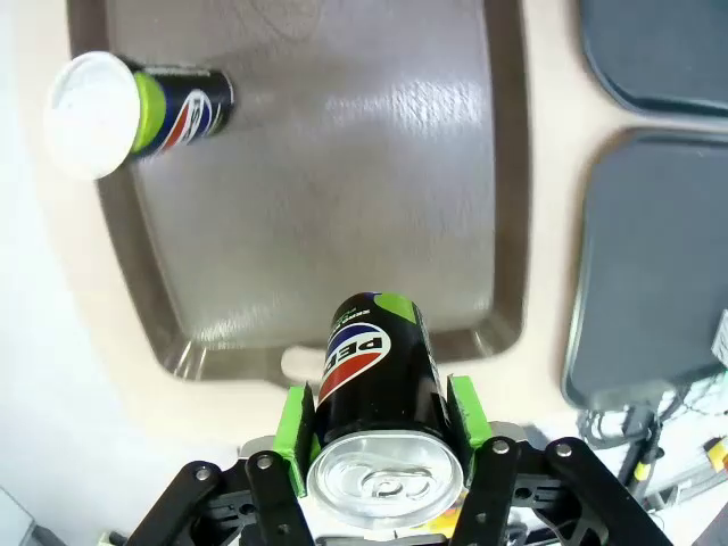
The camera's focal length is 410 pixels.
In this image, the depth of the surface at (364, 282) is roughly 29.7 cm.
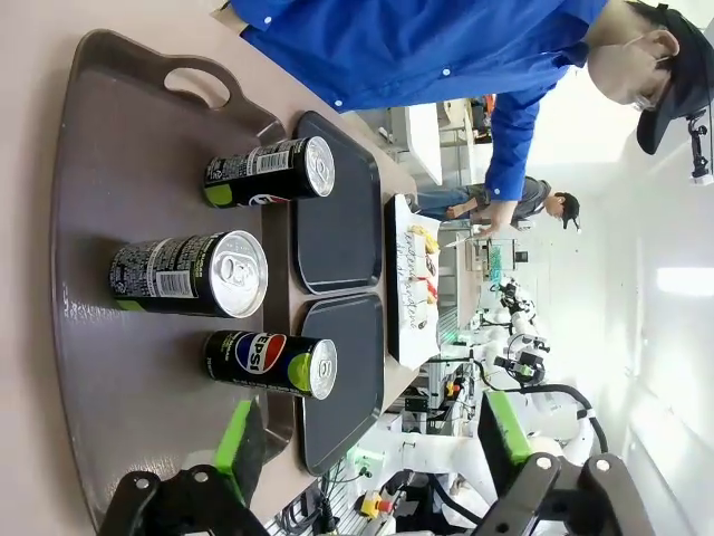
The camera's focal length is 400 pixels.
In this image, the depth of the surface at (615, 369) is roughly 374.3 cm.
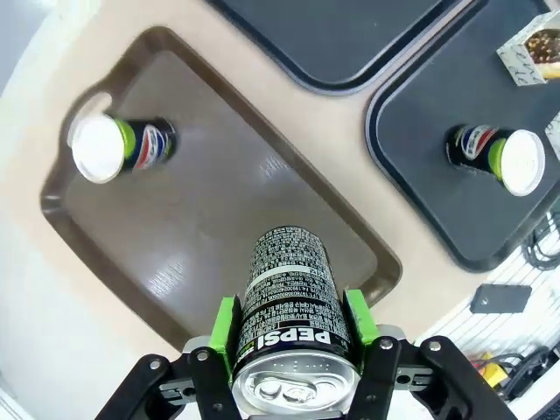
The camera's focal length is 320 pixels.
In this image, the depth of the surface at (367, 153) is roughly 32.2 cm.
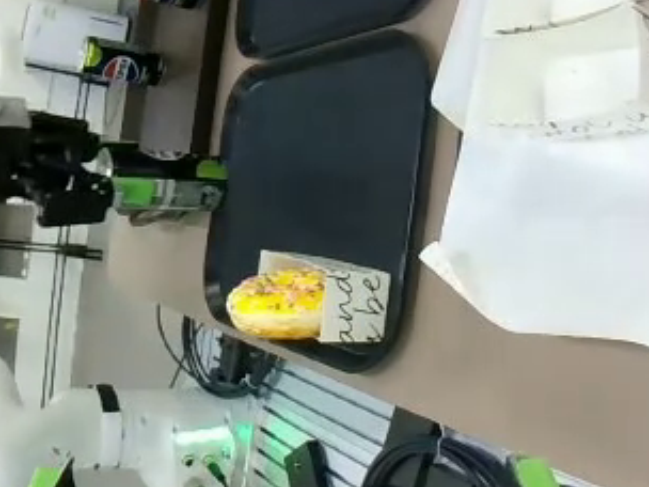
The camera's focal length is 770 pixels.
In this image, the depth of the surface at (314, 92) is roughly 68.1 cm.
